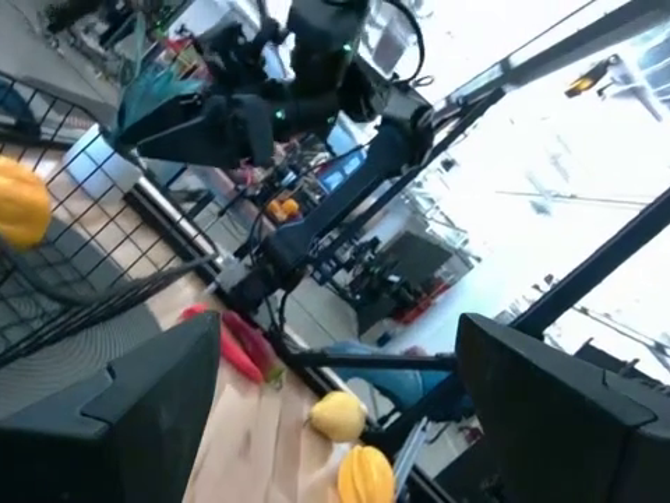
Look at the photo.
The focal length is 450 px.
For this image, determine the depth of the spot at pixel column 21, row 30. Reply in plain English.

Its depth is about 3.77 meters.

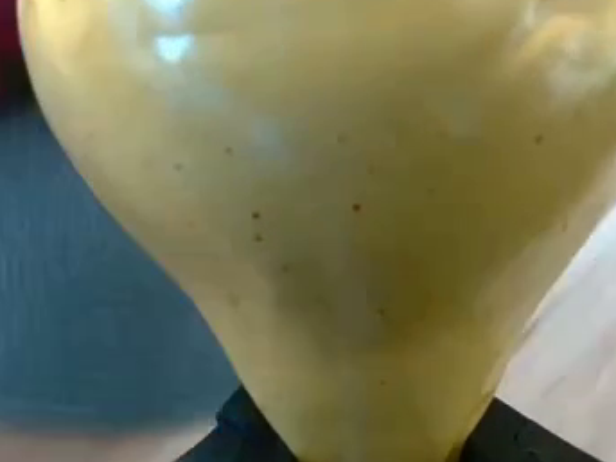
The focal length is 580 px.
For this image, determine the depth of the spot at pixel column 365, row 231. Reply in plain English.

Its depth is about 0.05 meters.

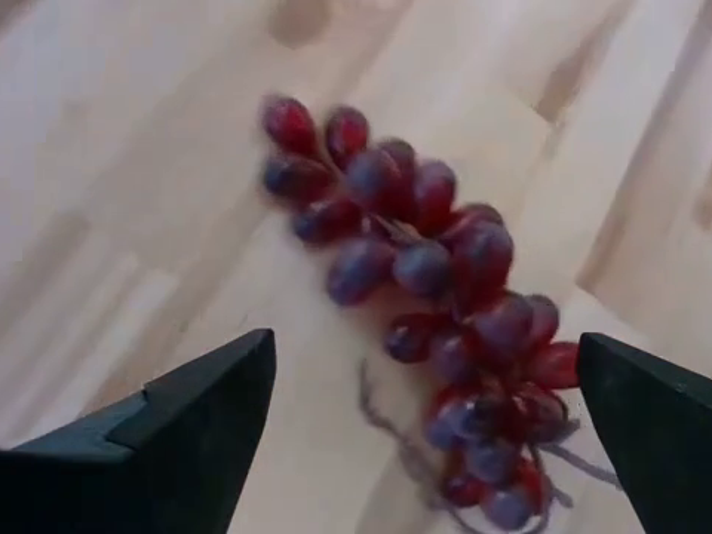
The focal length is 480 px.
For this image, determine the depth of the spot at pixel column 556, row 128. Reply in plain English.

Its depth is about 0.21 meters.

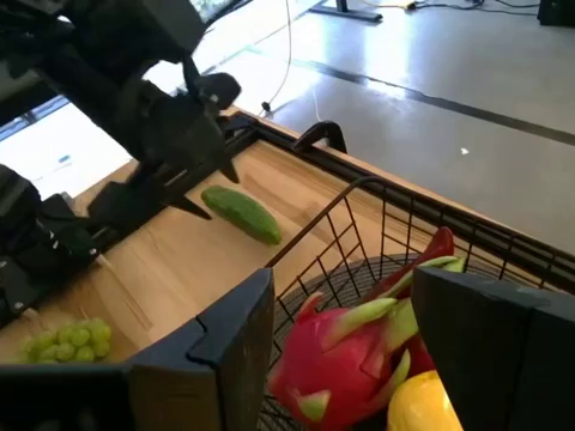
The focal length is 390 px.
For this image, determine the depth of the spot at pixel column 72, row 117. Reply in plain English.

Its depth is about 3.16 meters.

